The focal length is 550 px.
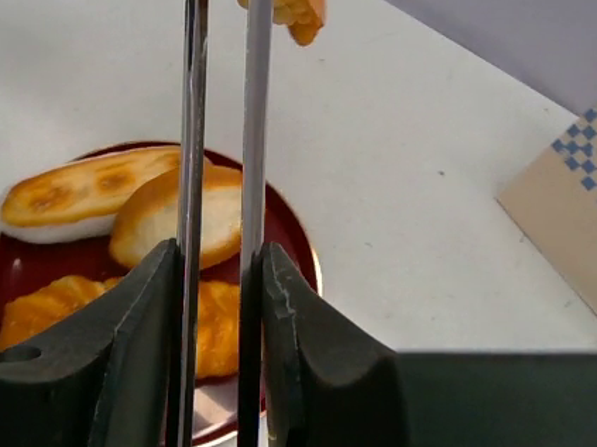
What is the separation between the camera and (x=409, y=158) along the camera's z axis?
661 millimetres

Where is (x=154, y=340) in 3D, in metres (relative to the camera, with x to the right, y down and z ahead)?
(-0.028, 0.022, 0.105)

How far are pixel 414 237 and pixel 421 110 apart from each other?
7.21 inches

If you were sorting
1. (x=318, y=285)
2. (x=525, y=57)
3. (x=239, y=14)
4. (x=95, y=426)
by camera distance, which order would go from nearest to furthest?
(x=95, y=426) < (x=318, y=285) < (x=239, y=14) < (x=525, y=57)

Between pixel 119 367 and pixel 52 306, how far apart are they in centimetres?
41.2

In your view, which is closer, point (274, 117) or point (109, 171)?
point (109, 171)

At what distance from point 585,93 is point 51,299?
702 mm

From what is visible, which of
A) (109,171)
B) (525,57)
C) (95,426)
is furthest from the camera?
(525,57)

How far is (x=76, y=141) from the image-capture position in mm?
566

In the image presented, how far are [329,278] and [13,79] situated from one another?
412 mm

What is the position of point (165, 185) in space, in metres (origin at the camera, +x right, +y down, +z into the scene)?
(-0.116, -0.033, 0.474)

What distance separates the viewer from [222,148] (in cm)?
60.6

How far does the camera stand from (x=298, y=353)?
80 millimetres

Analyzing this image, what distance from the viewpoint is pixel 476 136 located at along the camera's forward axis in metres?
0.703

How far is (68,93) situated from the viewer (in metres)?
0.591

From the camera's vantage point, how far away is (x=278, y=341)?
8.8 cm

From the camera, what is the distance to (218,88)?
2.112 feet

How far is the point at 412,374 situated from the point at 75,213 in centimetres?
48.1

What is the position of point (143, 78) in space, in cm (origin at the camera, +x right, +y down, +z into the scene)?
(-18.2, -17.0, 62.5)

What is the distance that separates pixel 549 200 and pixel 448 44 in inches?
11.38

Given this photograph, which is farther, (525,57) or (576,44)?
(525,57)

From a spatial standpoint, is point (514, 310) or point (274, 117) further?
point (274, 117)

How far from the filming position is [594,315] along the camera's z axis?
618mm
